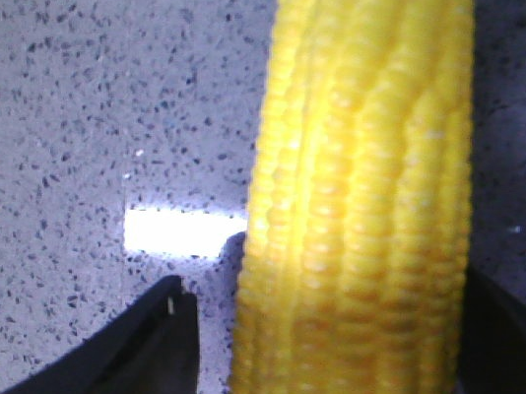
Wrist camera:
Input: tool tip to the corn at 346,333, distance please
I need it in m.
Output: 0.026
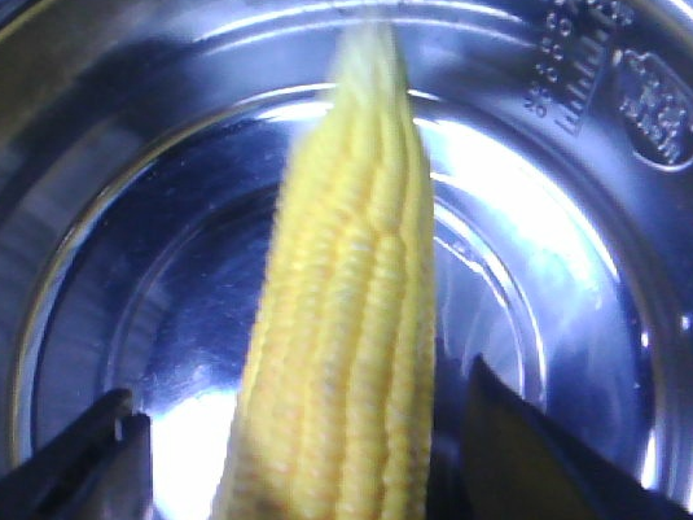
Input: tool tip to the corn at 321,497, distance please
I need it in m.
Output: 0.012
